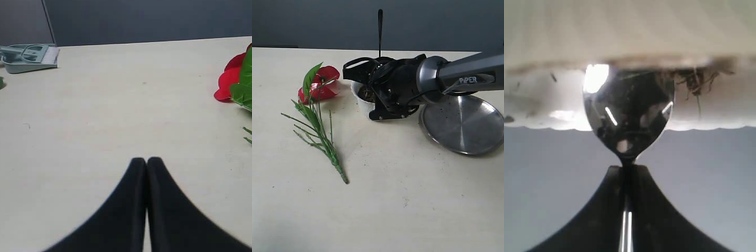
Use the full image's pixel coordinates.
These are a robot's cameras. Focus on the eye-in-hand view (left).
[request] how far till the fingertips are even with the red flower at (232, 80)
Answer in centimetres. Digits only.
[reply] 31.7
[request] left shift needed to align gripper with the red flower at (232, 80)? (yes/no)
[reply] no
